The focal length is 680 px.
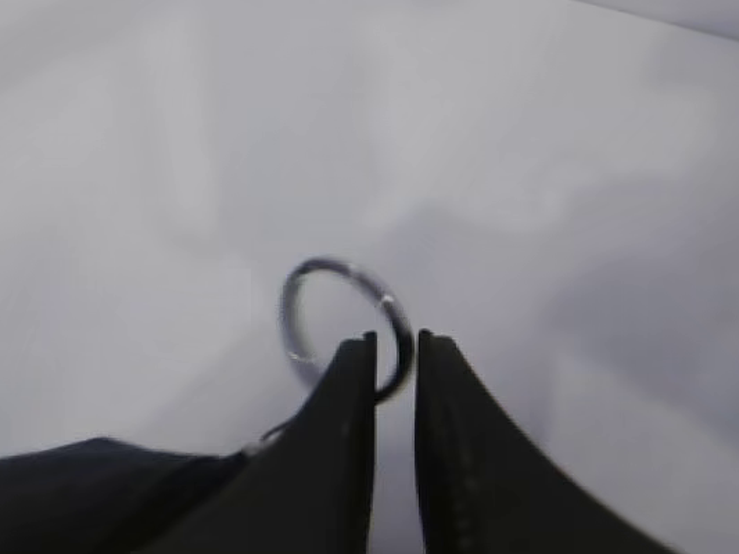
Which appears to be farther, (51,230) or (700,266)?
(51,230)

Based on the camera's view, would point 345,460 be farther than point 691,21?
No

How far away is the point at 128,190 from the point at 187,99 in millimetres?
61

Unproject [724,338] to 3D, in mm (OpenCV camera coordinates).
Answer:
(121, 21, 231)

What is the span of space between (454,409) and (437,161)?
223mm

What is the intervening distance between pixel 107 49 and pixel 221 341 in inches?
8.79

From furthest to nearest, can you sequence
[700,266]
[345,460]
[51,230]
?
1. [51,230]
2. [700,266]
3. [345,460]

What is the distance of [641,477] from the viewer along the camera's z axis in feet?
0.719

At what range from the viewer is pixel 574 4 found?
321mm

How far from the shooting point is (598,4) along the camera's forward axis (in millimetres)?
318

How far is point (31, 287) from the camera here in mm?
330

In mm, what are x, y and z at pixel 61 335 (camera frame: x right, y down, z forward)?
(-137, 26, 314)

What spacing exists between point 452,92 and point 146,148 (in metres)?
0.161

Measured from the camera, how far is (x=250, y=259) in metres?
0.306

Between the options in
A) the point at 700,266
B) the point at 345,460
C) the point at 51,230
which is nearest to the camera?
the point at 345,460

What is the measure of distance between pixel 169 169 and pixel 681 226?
0.239 meters

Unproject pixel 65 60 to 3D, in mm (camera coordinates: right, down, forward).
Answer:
(-183, -131, 416)

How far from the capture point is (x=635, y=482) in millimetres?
219

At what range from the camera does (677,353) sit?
0.233m

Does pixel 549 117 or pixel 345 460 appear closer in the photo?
pixel 345 460

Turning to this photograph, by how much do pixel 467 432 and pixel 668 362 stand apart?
0.568 ft

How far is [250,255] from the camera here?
306 mm

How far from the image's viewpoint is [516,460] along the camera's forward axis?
0.262 feet
